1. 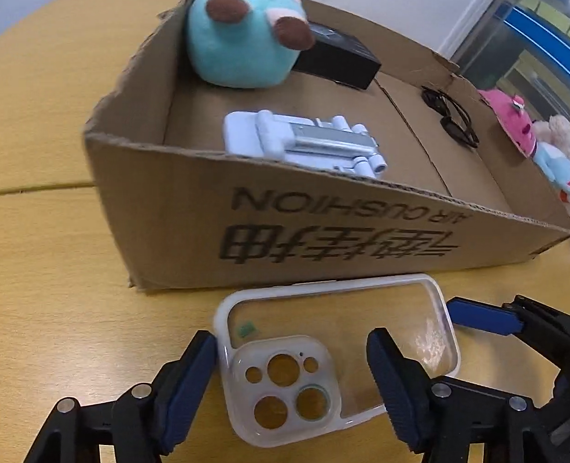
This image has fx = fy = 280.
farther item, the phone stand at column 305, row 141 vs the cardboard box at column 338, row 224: phone stand
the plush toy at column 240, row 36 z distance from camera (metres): 0.158
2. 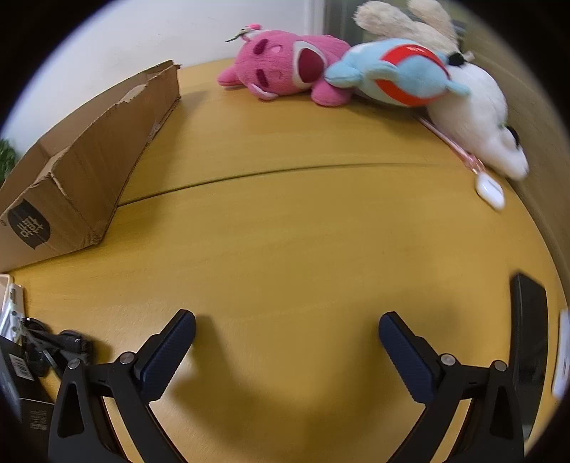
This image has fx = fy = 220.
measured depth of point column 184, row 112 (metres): 0.268
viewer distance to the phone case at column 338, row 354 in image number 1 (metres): 0.132
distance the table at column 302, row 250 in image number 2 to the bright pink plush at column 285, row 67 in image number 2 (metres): 0.251
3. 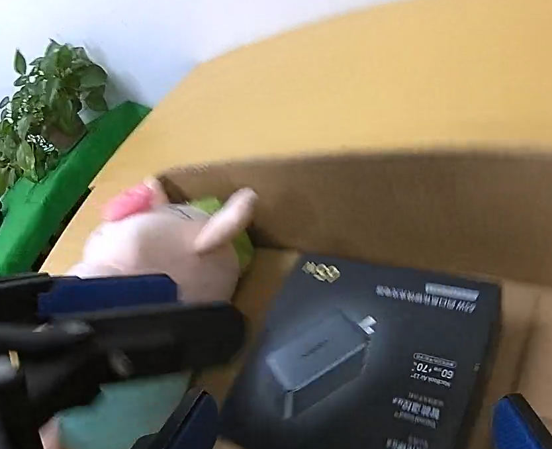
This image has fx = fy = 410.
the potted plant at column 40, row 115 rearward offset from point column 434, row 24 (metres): 0.556
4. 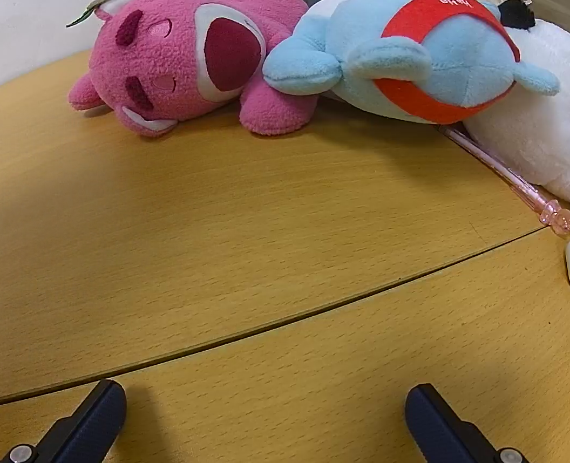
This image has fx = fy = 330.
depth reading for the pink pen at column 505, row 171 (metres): 0.222
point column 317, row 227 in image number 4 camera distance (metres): 0.168
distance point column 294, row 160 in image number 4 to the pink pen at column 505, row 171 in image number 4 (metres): 0.171
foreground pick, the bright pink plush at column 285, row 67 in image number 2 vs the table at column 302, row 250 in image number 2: table
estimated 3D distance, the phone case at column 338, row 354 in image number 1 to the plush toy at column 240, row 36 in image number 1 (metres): 0.205
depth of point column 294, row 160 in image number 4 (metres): 0.211
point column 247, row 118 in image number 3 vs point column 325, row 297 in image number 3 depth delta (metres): 0.318
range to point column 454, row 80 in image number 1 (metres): 0.390
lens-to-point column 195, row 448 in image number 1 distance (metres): 0.091
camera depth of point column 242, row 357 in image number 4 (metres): 0.117
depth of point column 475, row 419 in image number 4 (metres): 0.101
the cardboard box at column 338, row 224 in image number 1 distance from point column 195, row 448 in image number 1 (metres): 0.111
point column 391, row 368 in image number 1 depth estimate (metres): 0.081
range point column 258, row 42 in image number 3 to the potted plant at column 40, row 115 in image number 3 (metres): 0.671
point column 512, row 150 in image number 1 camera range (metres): 0.299
